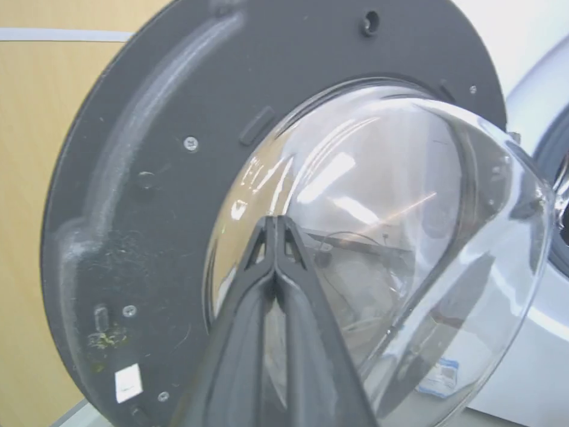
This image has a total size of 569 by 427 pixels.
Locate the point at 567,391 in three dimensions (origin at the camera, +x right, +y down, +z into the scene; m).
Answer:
(0.446, 0.282, 0.445)

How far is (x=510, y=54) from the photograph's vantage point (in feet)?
1.078

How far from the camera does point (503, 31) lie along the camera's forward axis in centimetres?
32.2

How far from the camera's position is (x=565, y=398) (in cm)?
45.1

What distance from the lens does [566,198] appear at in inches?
14.91

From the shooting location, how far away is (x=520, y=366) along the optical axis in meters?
0.469

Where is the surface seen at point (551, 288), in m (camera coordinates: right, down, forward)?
(0.388, 0.110, 0.420)

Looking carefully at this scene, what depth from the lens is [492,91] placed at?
0.266 metres

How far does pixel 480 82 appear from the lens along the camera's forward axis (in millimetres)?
250

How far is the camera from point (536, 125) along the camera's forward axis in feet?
1.169

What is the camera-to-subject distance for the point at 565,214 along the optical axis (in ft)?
1.266

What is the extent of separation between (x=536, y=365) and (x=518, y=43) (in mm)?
474

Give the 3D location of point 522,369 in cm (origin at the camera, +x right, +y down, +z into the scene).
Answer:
(38.6, 25.4, 46.9)
